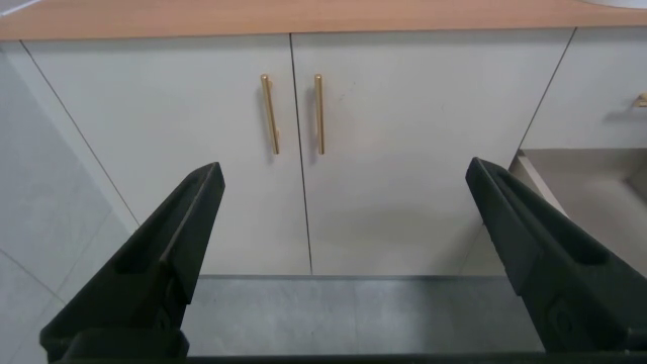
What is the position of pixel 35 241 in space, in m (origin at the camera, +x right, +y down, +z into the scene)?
(-0.485, 0.094, 0.542)

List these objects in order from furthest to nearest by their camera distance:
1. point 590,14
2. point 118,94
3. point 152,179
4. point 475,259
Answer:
point 475,259
point 152,179
point 118,94
point 590,14

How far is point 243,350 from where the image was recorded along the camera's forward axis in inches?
34.05

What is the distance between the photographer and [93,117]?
1.843ft

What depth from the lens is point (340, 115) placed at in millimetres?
559

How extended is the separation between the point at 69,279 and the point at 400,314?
0.801 meters

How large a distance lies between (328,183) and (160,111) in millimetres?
335

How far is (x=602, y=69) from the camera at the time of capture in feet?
1.647

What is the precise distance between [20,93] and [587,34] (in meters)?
0.869

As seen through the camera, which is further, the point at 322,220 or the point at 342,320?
the point at 342,320

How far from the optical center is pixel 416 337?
0.890 meters

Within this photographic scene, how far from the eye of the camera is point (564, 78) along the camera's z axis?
512 millimetres

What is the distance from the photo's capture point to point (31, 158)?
1.740 feet

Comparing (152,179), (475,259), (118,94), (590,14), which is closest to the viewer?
(590,14)

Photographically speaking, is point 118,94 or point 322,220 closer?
point 118,94

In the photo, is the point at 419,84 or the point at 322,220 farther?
the point at 322,220

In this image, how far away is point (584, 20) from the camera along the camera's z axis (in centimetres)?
45.4

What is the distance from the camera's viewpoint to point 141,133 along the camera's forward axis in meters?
0.585

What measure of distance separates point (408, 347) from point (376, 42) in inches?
30.34

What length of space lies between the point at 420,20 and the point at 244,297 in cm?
85.1

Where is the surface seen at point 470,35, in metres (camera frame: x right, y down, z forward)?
(0.210, -0.213, 0.459)

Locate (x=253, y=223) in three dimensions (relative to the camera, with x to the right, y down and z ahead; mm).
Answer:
(-162, 90, 764)

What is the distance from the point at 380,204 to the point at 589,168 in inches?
17.41
